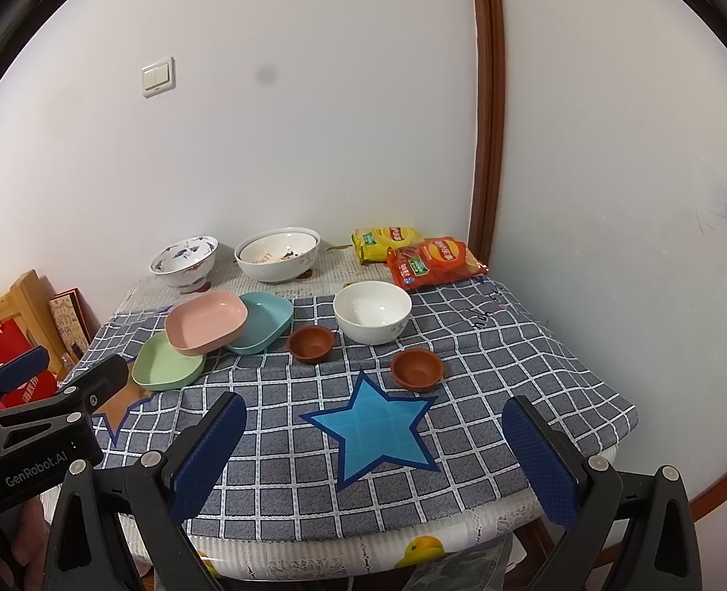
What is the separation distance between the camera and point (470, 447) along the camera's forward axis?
310mm

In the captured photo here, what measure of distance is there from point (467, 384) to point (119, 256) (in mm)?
927

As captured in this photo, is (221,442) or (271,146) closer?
(221,442)

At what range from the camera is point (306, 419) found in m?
0.36

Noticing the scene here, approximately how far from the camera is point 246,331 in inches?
19.89

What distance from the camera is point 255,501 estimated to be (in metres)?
0.26

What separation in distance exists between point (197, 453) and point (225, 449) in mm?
18

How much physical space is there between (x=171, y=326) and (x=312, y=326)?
25.0 centimetres

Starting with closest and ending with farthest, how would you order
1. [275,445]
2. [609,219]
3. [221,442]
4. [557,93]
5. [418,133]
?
1. [221,442]
2. [275,445]
3. [609,219]
4. [557,93]
5. [418,133]

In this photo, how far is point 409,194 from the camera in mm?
760

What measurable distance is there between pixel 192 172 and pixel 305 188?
0.29 meters

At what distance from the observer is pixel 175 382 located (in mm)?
372

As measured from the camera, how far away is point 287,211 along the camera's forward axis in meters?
0.72

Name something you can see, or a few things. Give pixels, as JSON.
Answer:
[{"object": "table", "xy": [539, 407]}]

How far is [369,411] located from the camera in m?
0.37

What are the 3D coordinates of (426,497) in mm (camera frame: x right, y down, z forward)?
(65, 213, 265)

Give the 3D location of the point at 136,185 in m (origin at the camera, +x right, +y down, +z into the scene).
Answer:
(-0.590, -0.293, 0.589)
